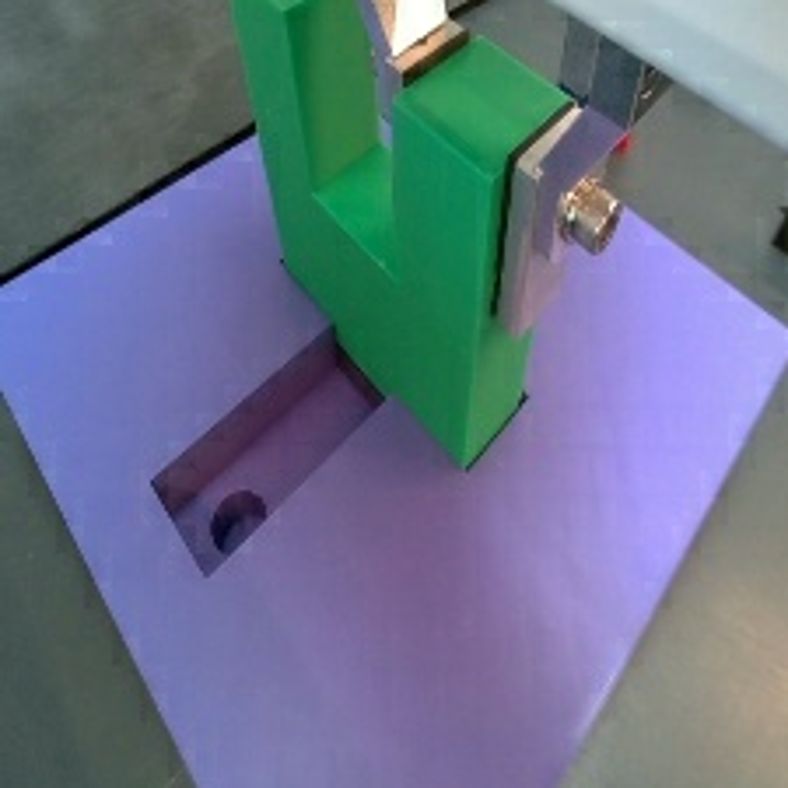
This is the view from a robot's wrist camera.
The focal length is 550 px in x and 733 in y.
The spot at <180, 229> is 5.3 cm above the tabletop.
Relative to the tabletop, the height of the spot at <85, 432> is 5.2 cm.
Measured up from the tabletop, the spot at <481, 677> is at 5.2 cm.
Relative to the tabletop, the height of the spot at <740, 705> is 0.0 cm.
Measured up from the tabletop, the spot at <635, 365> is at 5.3 cm.
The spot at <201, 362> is 5.2 cm above the tabletop.
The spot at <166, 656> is 5.2 cm above the tabletop.
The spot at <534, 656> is 5.2 cm above the tabletop.
